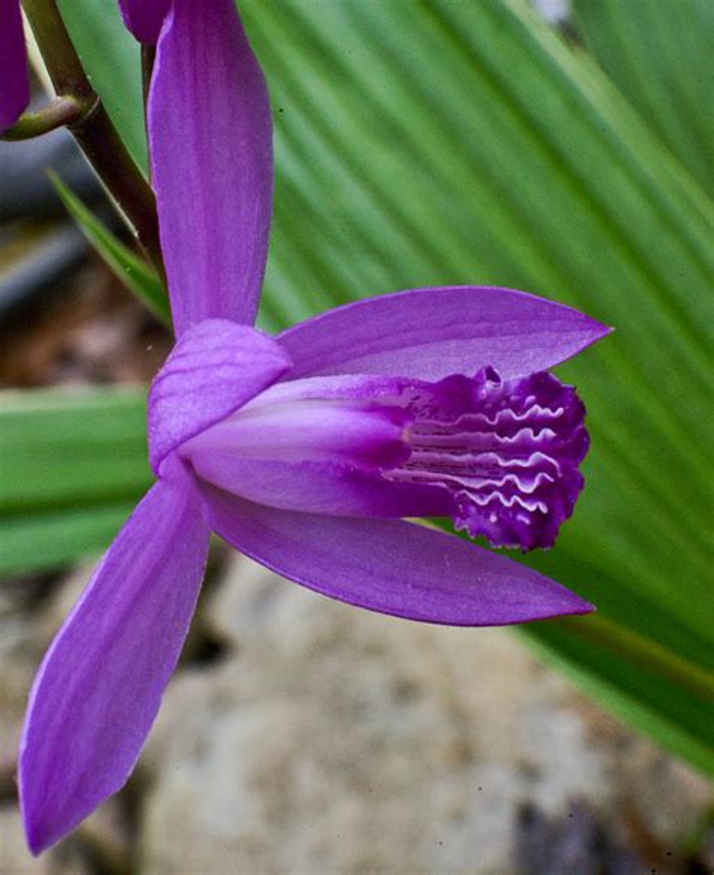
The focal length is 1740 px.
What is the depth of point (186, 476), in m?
0.11
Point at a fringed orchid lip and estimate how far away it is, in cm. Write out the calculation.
Position in the image: (408, 452)
Endpoints: (186, 443), (580, 458)
Apparent size = sqrt((580 - 186)^2 + (458 - 443)^2) = 394 px
Real size ≈ 2.5 cm
Depth = focal length * real size / apparent size = 1740 * 2.5 / 394 = 11.0 cm
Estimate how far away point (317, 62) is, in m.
0.14
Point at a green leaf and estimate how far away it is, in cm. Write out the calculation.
Position in the image: (118, 255)
Endpoints: (50, 175), (170, 323)
Apparent size = sqrt((170 - 50)^2 + (323 - 175)^2) = 191 px
Real size ≈ 1.5 cm
Depth = focal length * real size / apparent size = 1740 * 1.5 / 191 = 13.7 cm
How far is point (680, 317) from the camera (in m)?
0.15
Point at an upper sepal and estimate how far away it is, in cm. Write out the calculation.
Position in the image: (440, 335)
Endpoints: (280, 341), (609, 329)
Apparent size = sqrt((609 - 280)^2 + (341 - 329)^2) = 329 px
Real size ≈ 2.1 cm
Depth = focal length * real size / apparent size = 1740 * 2.1 / 329 = 11.1 cm
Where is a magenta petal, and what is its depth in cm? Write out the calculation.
Position in the image: (392, 567)
Endpoints: (211, 521), (591, 609)
Apparent size = sqrt((591 - 211)^2 + (609 - 521)^2) = 390 px
Real size ≈ 2.5 cm
Depth = focal length * real size / apparent size = 1740 * 2.5 / 390 = 11.2 cm
